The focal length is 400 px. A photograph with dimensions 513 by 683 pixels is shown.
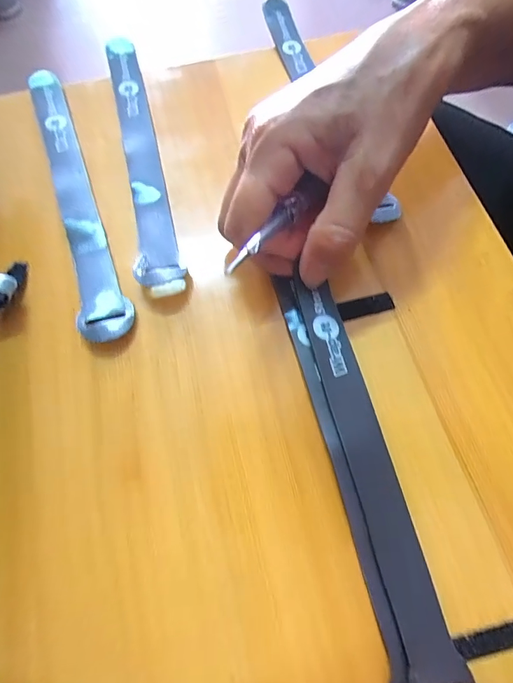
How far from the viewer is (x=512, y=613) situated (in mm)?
157

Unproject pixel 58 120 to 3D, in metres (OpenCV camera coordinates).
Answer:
(-0.125, -0.139, 0.253)

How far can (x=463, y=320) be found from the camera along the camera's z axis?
0.204 meters

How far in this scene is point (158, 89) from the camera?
0.266 m

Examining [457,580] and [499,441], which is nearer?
[457,580]

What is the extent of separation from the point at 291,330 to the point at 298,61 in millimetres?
195

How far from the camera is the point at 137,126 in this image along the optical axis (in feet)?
0.832

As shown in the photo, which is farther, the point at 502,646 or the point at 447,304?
the point at 447,304

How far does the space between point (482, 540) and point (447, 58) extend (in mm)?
197

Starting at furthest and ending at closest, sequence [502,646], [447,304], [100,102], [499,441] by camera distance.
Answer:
1. [100,102]
2. [447,304]
3. [499,441]
4. [502,646]

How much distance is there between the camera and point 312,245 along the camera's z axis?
0.180m

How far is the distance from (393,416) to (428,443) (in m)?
0.019

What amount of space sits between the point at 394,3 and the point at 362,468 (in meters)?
1.332

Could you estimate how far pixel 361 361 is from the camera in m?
0.192

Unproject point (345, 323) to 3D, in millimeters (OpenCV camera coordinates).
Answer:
(45, -9, 203)

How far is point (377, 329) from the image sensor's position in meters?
0.202

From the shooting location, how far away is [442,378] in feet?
0.621

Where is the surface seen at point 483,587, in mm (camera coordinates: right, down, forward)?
(92, 99, 162)

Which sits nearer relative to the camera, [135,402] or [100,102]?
[135,402]

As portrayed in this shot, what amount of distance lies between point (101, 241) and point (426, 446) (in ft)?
0.637

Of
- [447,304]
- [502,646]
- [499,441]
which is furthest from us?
[447,304]

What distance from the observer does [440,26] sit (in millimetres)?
160

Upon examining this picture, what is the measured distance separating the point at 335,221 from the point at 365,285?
2.00 inches
